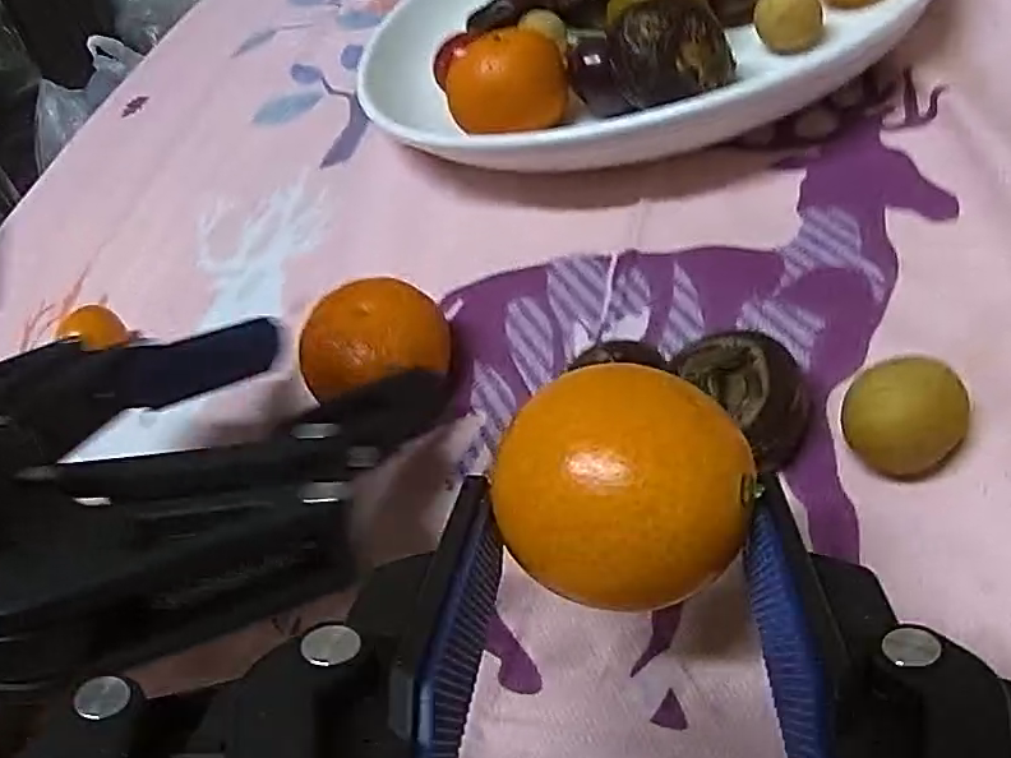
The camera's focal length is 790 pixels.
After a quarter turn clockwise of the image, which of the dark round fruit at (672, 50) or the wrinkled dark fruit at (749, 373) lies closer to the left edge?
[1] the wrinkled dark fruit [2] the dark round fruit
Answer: 1
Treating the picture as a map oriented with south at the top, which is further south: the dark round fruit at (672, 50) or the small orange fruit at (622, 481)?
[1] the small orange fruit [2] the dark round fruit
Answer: 2
